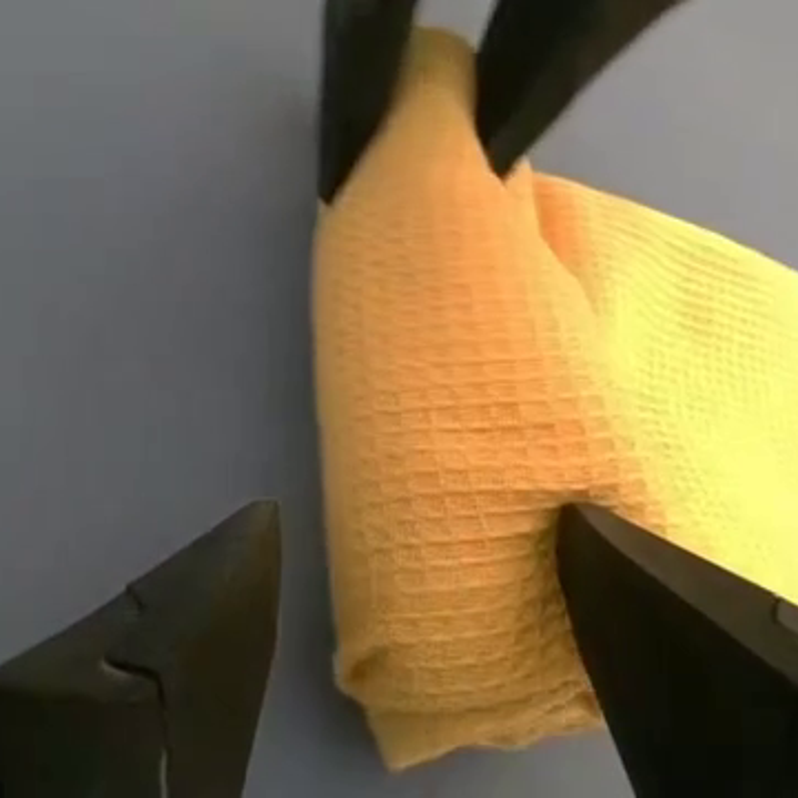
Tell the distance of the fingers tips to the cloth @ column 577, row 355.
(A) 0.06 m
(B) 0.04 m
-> (B) 0.04 m
